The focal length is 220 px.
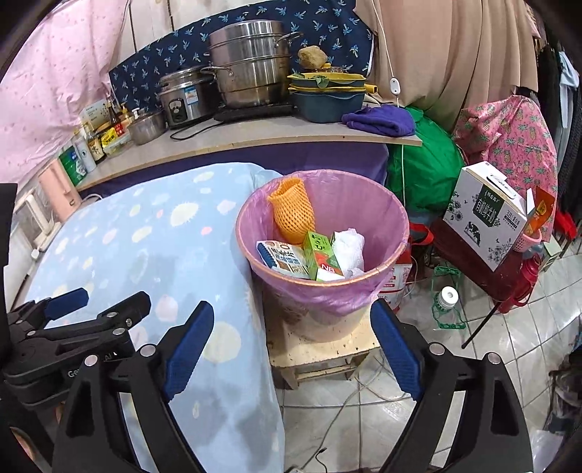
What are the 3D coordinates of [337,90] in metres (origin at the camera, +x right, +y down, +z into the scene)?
(0.117, -0.404, 0.481)

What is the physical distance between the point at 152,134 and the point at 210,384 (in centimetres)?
99.3

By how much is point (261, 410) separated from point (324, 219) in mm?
347

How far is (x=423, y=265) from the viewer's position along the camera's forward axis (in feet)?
3.301

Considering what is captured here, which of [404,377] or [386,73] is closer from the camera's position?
[404,377]

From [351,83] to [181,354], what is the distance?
64.9 cm

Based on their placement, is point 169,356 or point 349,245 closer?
point 169,356

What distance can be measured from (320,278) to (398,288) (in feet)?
2.238

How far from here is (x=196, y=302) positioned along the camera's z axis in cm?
25.8

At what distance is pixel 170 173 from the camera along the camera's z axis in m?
0.584

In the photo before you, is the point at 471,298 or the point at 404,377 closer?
the point at 404,377

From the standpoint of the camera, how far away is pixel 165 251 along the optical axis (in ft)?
1.050

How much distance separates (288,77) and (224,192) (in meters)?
0.406

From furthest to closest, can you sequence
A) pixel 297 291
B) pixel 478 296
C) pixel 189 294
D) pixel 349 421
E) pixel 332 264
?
1. pixel 478 296
2. pixel 349 421
3. pixel 332 264
4. pixel 189 294
5. pixel 297 291

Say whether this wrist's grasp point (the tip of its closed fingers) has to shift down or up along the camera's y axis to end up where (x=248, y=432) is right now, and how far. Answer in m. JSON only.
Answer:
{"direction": "down", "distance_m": 0.143}

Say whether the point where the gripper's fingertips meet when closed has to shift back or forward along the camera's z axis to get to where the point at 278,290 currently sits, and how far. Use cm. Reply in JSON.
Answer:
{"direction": "forward", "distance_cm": 12.7}

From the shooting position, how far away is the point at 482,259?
21.05 inches

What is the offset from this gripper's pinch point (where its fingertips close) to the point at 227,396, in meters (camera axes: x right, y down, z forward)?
(-0.066, 0.115, 0.052)

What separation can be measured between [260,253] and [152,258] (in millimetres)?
179

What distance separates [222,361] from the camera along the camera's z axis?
208mm

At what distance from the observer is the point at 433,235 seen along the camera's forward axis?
67.3cm

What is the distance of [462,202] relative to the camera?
566 mm

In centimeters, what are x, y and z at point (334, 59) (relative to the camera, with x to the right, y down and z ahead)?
(17.3, -76.5, 68.5)

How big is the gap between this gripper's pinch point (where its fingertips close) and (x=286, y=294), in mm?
120

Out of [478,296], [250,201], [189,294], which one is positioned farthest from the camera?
[478,296]

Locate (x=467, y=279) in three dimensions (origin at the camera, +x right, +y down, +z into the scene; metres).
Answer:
(1.013, 0.202, 1.006)

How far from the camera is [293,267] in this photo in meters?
0.325
